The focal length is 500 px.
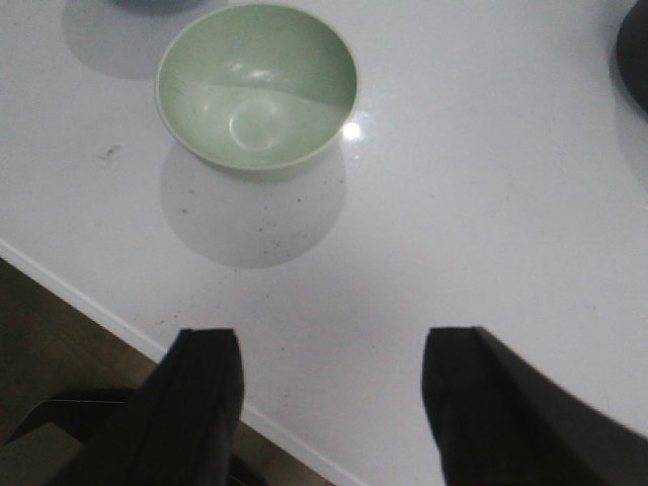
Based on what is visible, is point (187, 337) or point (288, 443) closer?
point (187, 337)

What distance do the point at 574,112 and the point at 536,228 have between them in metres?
0.109

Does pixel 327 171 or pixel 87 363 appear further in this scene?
pixel 87 363

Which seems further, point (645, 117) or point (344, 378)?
point (645, 117)

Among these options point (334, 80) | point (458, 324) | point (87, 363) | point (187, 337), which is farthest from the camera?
point (87, 363)

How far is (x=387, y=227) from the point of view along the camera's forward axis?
1.165 feet

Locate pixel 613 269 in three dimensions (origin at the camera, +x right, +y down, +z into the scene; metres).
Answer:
(0.203, 0.027, 0.349)

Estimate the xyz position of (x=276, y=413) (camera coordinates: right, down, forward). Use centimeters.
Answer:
(-2.7, 11.2, 30.8)

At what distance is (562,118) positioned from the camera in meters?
0.393

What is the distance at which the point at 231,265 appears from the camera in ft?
1.120

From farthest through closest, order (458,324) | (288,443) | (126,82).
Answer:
(126,82), (458,324), (288,443)

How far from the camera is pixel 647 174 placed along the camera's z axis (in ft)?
1.239

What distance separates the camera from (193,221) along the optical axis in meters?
0.352

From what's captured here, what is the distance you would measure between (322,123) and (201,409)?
1.050 feet

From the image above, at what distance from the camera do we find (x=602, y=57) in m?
0.417

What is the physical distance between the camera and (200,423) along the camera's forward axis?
83 millimetres

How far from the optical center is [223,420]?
96 mm

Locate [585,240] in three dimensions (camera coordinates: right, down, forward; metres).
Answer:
(0.188, 0.006, 0.356)

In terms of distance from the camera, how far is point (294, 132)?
38.2 cm

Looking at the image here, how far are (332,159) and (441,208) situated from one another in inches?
3.47

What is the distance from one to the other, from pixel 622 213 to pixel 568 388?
137 mm

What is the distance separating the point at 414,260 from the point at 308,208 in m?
0.084
